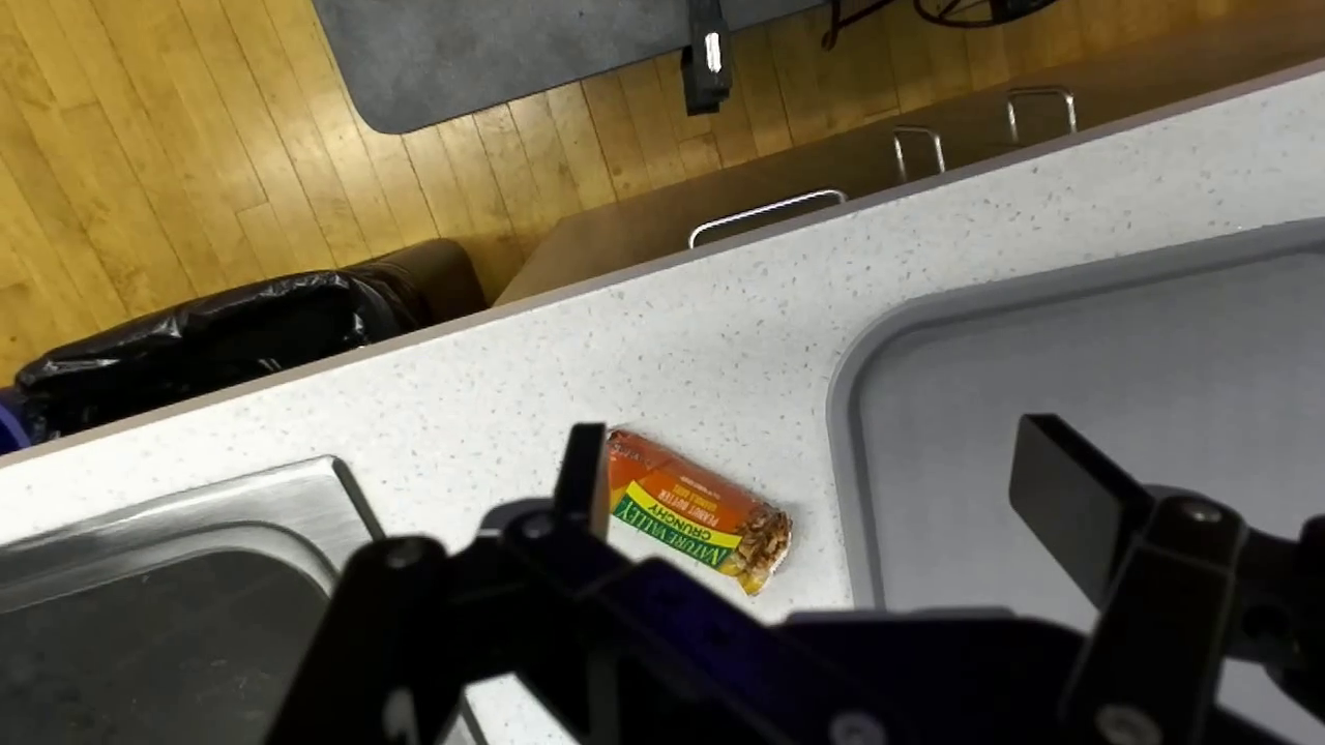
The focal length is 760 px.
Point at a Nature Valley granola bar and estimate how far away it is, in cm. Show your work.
Pixel: (674, 500)
Endpoints: (669, 544), (710, 472)
Size in pixels = √((710 - 669)² + (544 - 472)²) = 83 px
Actual size ≈ 4.4 cm
Depth = focal length × actual size / size in pixels = 760 × 4.4 / 83 = 40.3 cm
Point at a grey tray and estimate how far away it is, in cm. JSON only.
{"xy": [1161, 343], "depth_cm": 39.6}
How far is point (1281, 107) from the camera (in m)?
0.363
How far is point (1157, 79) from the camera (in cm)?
73.5
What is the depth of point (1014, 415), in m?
0.405
